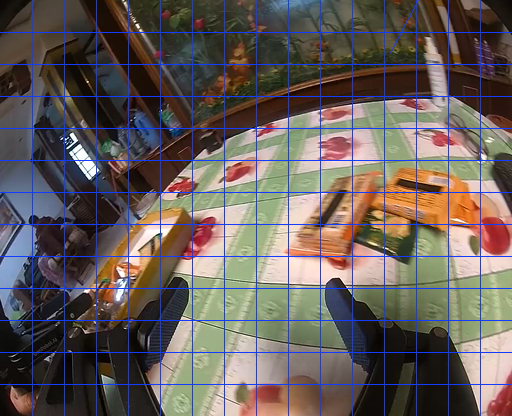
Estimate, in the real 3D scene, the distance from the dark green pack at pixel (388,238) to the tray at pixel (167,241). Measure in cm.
28.1

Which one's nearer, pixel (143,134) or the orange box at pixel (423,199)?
orange box at pixel (423,199)

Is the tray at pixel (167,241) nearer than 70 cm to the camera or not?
Yes.

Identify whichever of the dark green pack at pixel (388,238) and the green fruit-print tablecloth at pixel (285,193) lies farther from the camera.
green fruit-print tablecloth

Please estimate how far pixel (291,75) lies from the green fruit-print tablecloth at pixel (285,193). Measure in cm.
109.1

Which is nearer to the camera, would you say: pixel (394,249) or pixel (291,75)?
pixel (394,249)

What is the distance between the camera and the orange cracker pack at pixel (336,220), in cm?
19.1

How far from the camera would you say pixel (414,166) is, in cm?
23.5

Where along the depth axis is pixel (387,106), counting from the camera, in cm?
40.2

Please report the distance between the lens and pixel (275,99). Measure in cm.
113.3

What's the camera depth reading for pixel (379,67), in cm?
82.9

